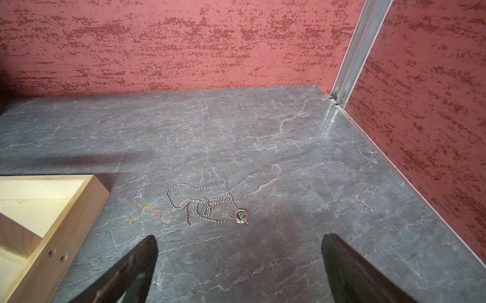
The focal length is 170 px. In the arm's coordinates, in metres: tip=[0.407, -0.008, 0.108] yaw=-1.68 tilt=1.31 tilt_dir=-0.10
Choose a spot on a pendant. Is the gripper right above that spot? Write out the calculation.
Pendant: at (240, 215)
Spot straight below the gripper: (242, 289)
Offset right in the image ≈ -0.002 m
Offset up in the image ≈ 0.068 m
Image right, in the arm's axes = (cos(yaw), sin(yaw)) = (cos(-1.68), sin(-1.68)) = (-0.109, -0.994)
Image up, in the arm's axes = (-sin(yaw), cos(yaw)) = (0.994, -0.109)
Move = offset right × image right + offset up × image up = -0.002 × (-0.109, -0.994) + 0.068 × (0.994, -0.109) = (0.068, -0.005) m
New position = tip + move = (0.407, -0.008) + (0.068, -0.005) = (0.475, -0.013) m
Distance to move = √(0.068² + (-0.005)²) = 0.068 m
Lined up (within 0.02 m)? 0.068 ≥ 0.02, so no
